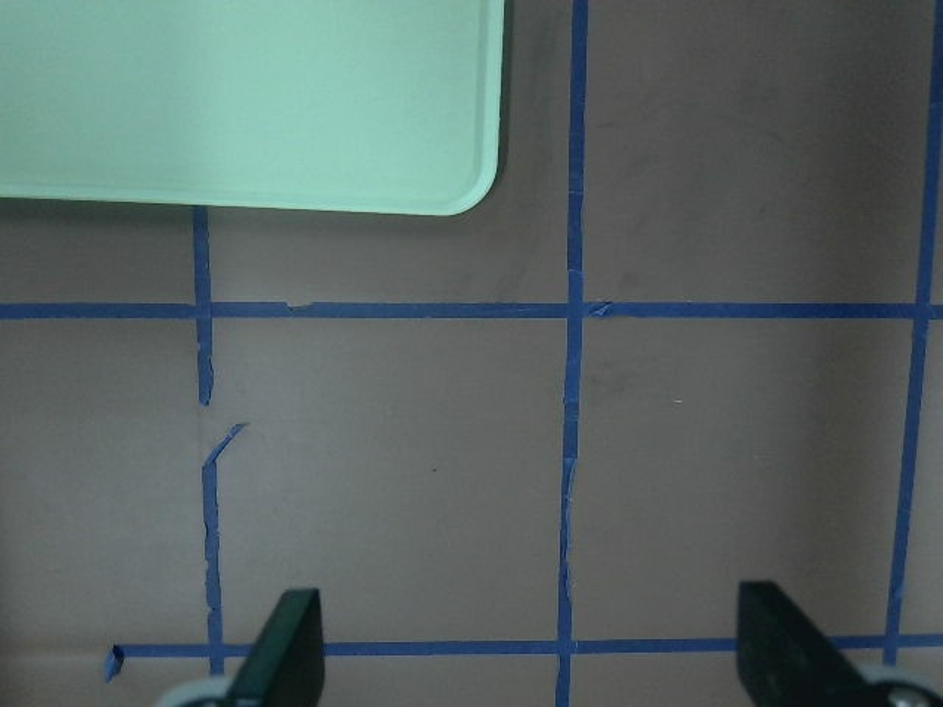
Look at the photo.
[request] Relative to the gripper, how far over to the left or right is the pale green rectangular tray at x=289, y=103? Answer in a sentence.
[reply] To line the gripper up with the pale green rectangular tray, it needs to move 5 in left.
[request] What is the vertical displacement of the pale green rectangular tray from the gripper axis in the tool frame? Answer in a sentence.
[reply] From the hand camera's perspective, the pale green rectangular tray is offset from the gripper centerline by 7 in up.
[request] If the gripper moves 20 in in the direction it points, is it still short of the pale green rectangular tray, or not?
[reply] No.
